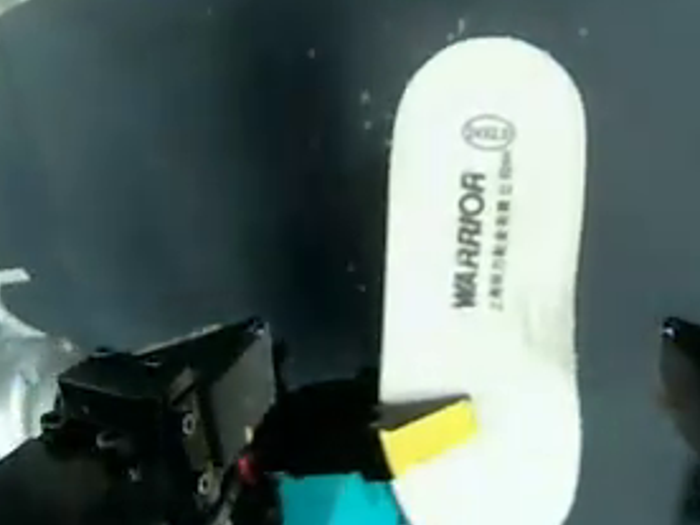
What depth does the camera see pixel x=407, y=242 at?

18.7cm

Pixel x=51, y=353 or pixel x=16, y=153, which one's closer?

pixel x=51, y=353

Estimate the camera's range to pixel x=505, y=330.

19.2cm

